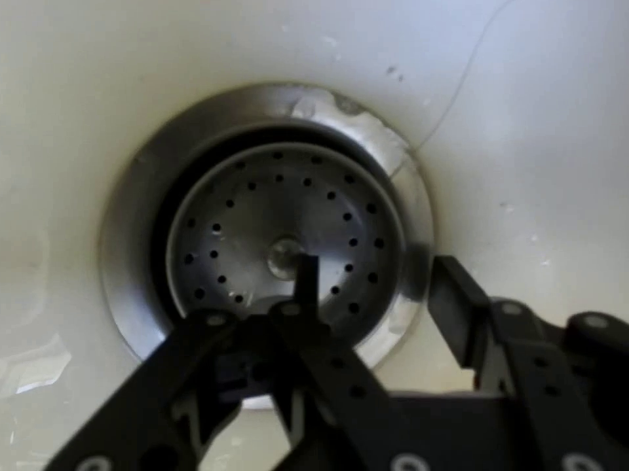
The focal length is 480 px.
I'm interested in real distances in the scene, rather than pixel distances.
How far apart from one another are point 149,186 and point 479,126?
10.7 centimetres

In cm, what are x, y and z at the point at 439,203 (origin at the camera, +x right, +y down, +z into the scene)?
(4.2, -1.1, 16.7)

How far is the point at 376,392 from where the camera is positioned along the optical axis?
0.09 m

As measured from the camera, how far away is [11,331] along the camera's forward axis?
0.14 m

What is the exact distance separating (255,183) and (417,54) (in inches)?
2.48

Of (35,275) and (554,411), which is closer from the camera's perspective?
(554,411)

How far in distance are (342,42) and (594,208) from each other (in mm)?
112

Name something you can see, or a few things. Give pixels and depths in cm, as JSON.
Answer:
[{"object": "sink hole cover", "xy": [257, 209], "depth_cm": 15.4}, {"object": "knob", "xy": [281, 256], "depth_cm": 16.0}]

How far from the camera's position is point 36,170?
12.8 cm

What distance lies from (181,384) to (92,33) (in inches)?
3.64

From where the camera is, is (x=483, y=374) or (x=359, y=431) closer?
(x=359, y=431)

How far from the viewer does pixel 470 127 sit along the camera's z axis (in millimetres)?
160

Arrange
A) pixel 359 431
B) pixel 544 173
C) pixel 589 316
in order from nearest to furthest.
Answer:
pixel 359 431, pixel 589 316, pixel 544 173

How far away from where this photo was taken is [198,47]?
5.17 inches

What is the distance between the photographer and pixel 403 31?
0.476ft

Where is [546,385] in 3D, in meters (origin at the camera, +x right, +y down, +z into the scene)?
(0.043, 0.028, 0.092)

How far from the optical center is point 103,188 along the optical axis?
13.6 cm

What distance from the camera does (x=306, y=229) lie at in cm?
16.0
